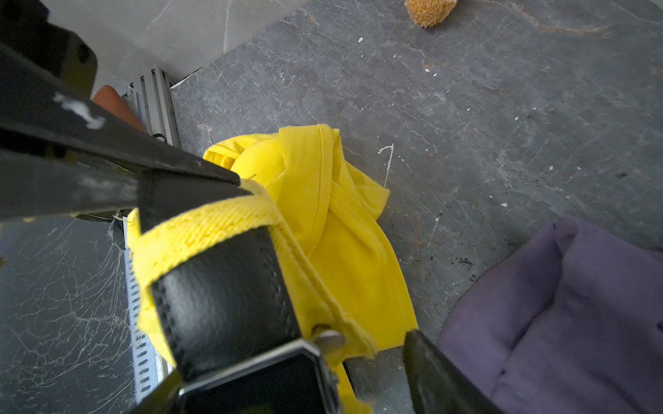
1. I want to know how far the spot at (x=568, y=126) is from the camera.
around 287 millimetres
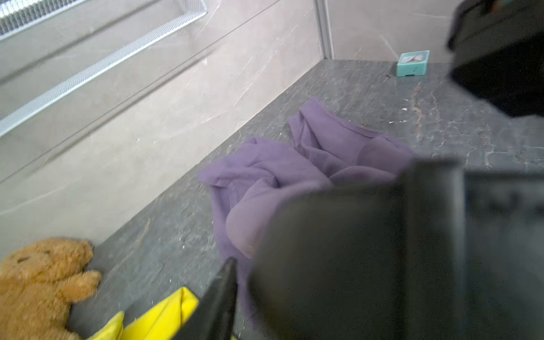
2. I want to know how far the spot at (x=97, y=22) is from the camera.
around 377 millimetres
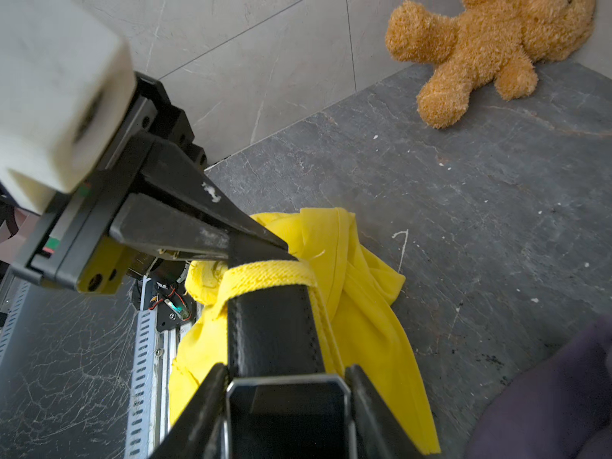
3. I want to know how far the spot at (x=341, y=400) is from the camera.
around 80 millimetres
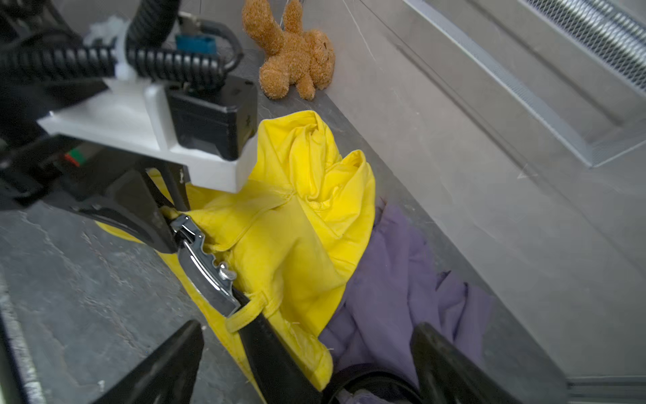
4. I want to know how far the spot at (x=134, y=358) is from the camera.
around 228 millimetres
